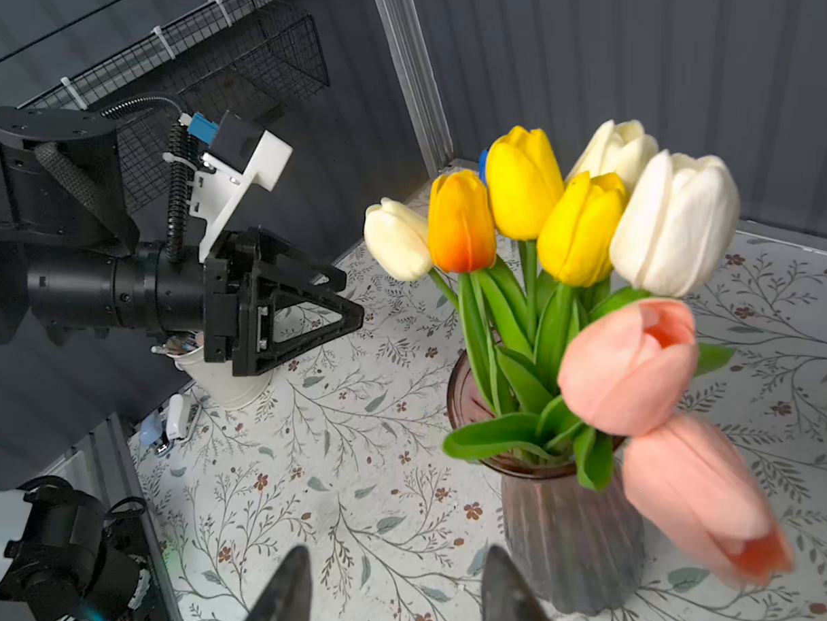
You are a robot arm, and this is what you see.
I'm wondering how far the orange-tinged yellow flower at column 463, row 243 is from the vase at column 572, row 530. (Unit: centimetres) -> I'd say 18.1 cm.
The orange-tinged yellow flower at column 463, row 243: how wide (centimetres)? -> The orange-tinged yellow flower at column 463, row 243: about 2.9 cm.
How much distance separates the camera from the orange-tinged yellow flower at column 463, row 243 (centimetres)? -> Around 21.0 cm.
I need to know which of the vase at column 572, row 530 and the white tulip at column 672, row 241 is farther from the camera. -> Farther: the vase
